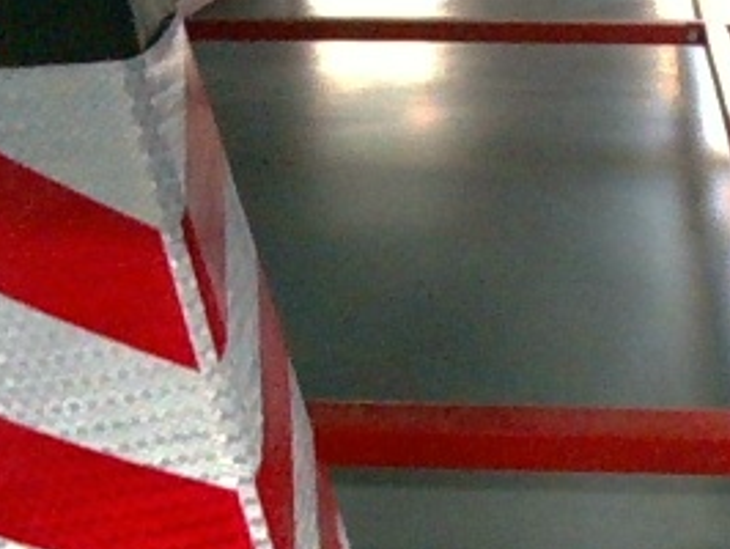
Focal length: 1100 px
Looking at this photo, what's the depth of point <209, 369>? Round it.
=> 51 cm
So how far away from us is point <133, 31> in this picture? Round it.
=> 48 cm
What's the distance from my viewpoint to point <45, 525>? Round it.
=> 53 cm
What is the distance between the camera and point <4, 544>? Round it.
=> 54 cm
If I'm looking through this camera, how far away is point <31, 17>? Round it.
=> 47 cm
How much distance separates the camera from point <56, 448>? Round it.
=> 52 cm
